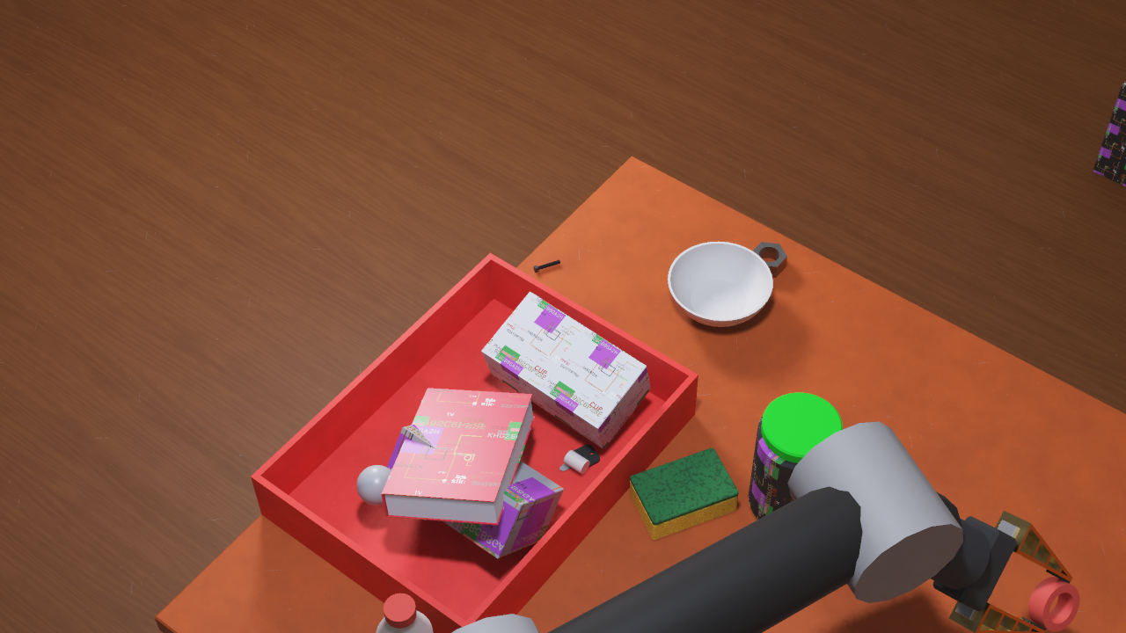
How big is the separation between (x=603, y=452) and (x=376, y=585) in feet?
0.994

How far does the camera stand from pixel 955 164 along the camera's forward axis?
2.972 metres

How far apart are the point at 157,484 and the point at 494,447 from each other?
103.7 cm

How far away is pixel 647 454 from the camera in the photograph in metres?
1.784

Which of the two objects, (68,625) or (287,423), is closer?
(68,625)

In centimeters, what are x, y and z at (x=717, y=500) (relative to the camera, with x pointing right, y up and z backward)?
(16.6, -19.8, -173.7)

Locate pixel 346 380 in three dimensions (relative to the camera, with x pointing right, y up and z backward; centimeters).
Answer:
(-35.9, -10.5, -267.2)

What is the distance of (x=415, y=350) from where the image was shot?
1.865 metres

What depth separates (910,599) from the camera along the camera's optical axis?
5.571 feet

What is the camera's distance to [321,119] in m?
3.070

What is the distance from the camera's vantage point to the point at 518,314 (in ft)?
5.961

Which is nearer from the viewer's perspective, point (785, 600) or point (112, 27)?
point (785, 600)

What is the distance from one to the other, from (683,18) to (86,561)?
1.578m

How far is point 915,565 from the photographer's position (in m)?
1.371

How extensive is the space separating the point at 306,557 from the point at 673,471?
407 mm

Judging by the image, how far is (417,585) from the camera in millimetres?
1713

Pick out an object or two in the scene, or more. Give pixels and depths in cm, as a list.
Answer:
- book (460,457): 167.8 cm
- ball (372,483): 168.8 cm

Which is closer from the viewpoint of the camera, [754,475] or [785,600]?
[785,600]
